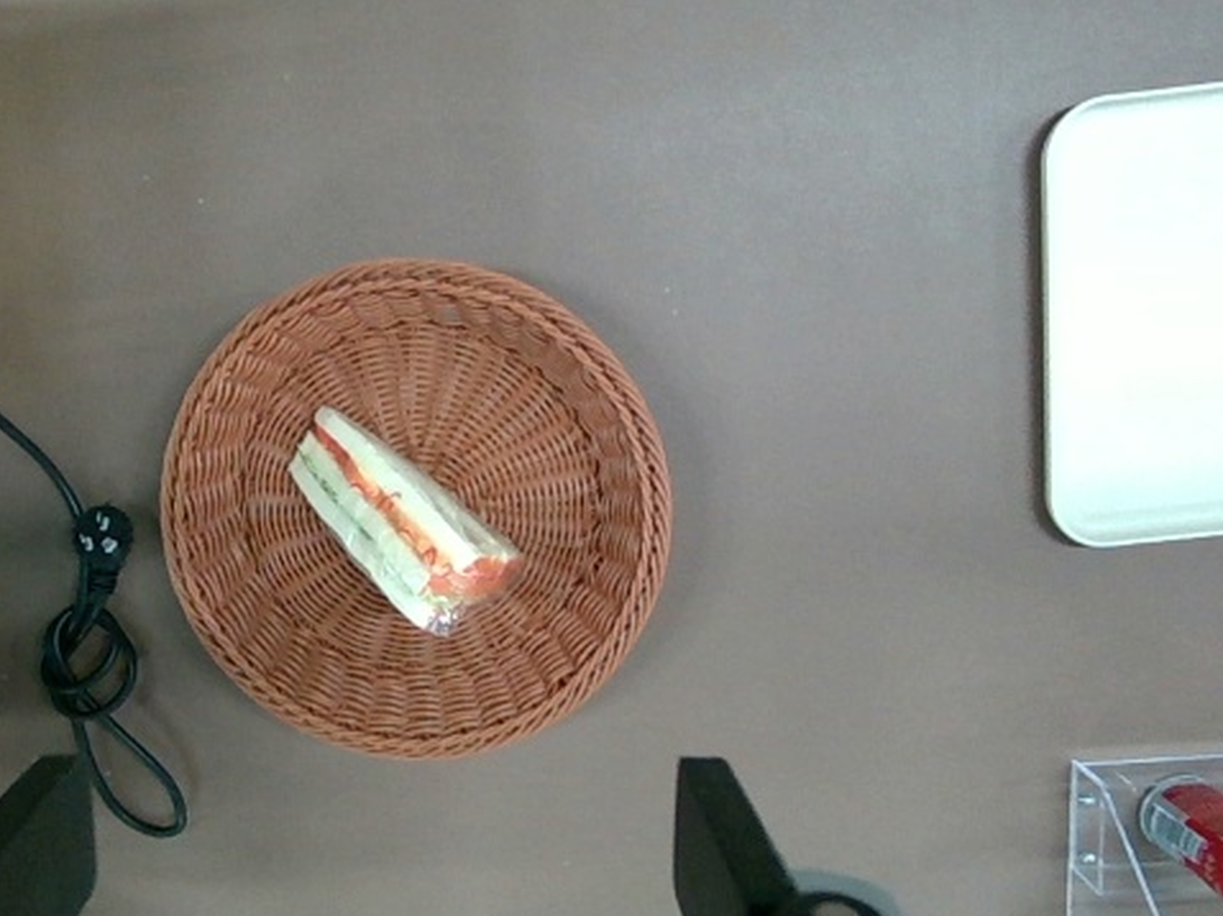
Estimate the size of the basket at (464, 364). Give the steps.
True size ≈ 28.9 cm
Opposite edges: (162, 509), (669, 509)
Apparent size = 669 - 162 = 507 px
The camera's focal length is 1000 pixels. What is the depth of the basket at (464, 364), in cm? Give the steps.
Depth = focal length · true size / apparent size = 1000 · 28.9 / 507 = 57.0 cm
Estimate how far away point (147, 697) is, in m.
0.650
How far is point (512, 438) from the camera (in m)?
0.595
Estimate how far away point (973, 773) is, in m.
0.639
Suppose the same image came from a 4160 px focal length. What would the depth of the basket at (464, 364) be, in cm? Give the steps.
Depth = focal length · true size / apparent size = 4160 · 28.9 / 507 = 237.1 cm
